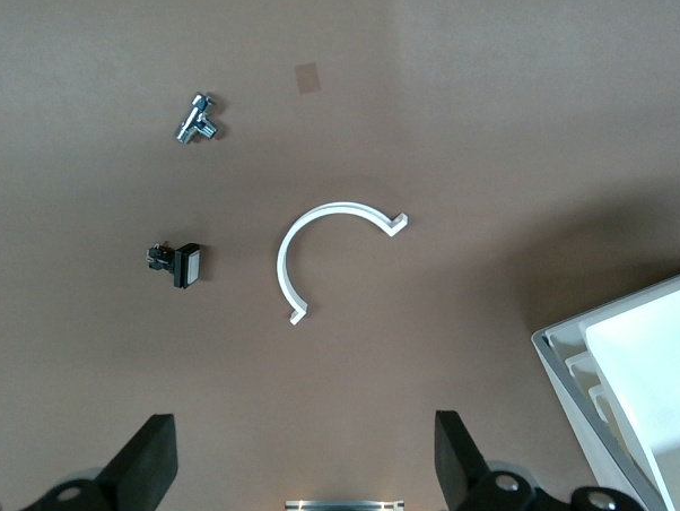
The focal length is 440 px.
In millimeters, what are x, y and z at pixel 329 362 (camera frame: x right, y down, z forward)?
(-15, 149, 610)

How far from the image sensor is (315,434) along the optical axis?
656 millimetres

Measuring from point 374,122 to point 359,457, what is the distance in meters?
0.491

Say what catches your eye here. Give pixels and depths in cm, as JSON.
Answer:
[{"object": "small black-white switch", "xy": [179, 265], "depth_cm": 53.6}]

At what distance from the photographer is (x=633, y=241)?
53.3cm

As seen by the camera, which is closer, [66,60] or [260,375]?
[66,60]

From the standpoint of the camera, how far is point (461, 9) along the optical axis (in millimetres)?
451

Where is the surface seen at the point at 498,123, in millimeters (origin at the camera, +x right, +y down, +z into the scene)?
(178, -148, 490)

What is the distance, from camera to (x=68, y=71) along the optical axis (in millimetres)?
486

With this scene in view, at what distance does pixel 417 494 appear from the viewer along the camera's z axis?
691 mm

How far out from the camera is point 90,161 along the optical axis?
0.522m

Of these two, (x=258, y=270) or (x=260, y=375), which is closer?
(x=258, y=270)

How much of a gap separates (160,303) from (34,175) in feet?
0.719

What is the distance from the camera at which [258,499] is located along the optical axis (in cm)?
70.9

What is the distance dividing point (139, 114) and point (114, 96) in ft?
0.108

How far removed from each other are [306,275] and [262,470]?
0.346 metres

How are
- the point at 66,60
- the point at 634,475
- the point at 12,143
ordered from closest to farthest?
1. the point at 634,475
2. the point at 66,60
3. the point at 12,143

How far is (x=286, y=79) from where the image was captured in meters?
0.482
